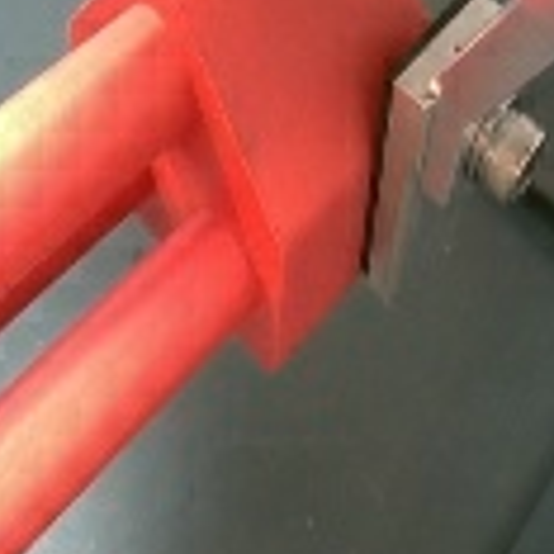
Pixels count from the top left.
By my estimate, pixel (26, 267) is 10.2 cm from the camera.
Between pixel (518, 494) and pixel (205, 314), the more distant from the lens is pixel (518, 494).
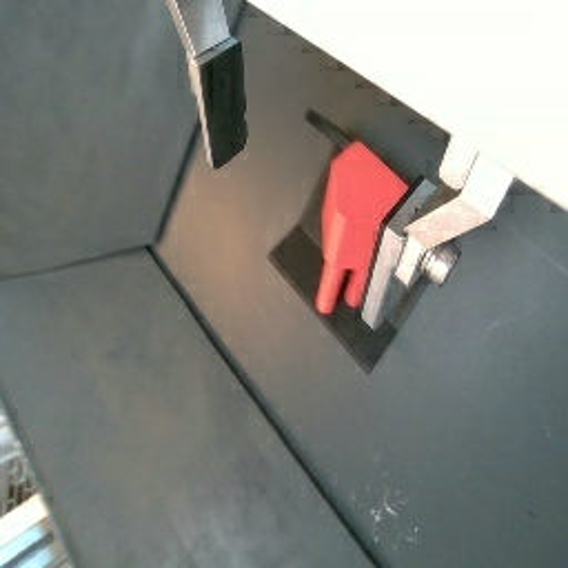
By my estimate, pixel (160, 535) is 33.4 cm from the camera.
Between pixel (529, 163) and pixel (431, 422), the more distant from the lens is pixel (431, 422).
